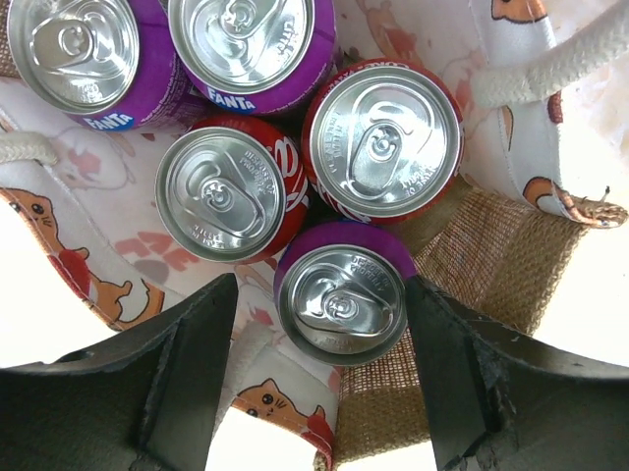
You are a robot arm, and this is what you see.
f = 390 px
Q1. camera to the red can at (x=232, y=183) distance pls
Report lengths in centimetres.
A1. 15 cm, roughly.

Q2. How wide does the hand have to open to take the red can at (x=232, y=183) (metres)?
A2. 0.06 m

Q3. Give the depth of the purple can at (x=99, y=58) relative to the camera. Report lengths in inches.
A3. Looks like 5 in.

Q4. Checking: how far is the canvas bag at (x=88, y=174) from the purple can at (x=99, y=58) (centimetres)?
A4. Around 5 cm.

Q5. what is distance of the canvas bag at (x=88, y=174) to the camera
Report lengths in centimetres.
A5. Approximately 16 cm.

